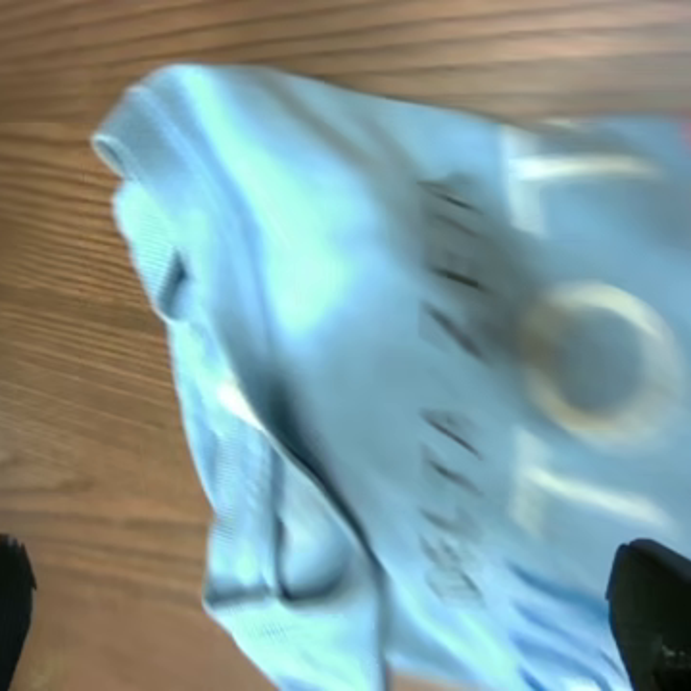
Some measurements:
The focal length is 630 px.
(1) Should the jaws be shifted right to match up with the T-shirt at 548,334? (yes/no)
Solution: Yes
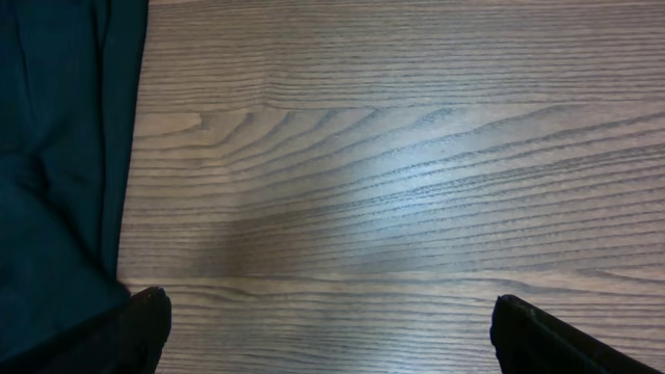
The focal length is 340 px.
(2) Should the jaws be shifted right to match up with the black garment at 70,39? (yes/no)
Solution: No
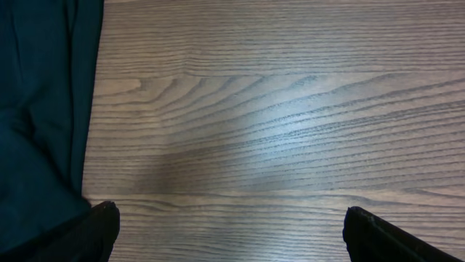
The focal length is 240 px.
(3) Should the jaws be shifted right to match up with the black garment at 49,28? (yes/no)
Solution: No
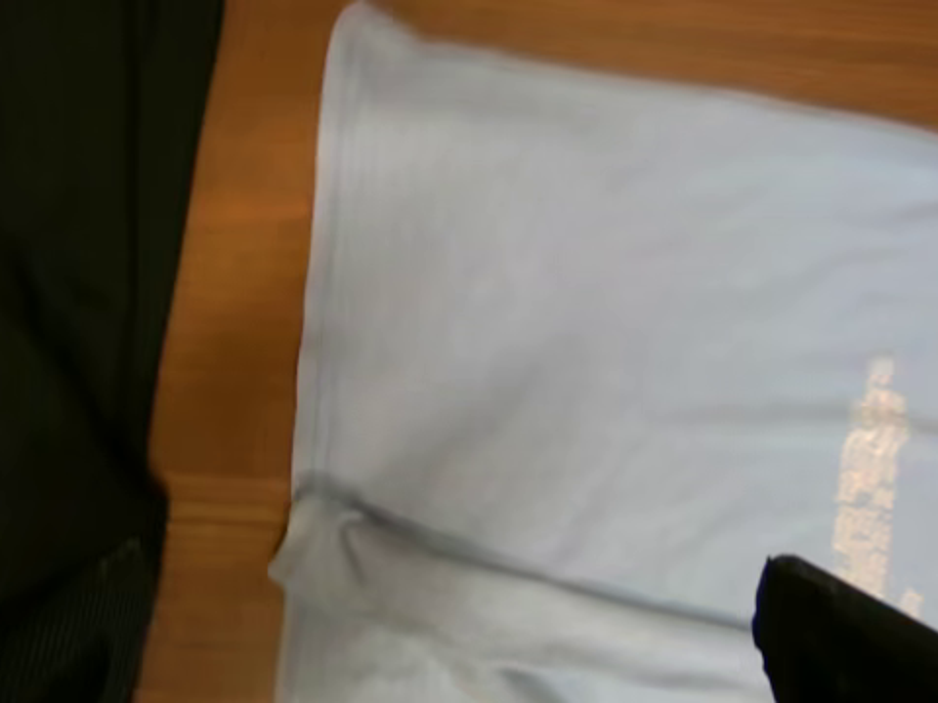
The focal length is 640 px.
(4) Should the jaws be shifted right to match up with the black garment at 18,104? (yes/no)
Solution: No
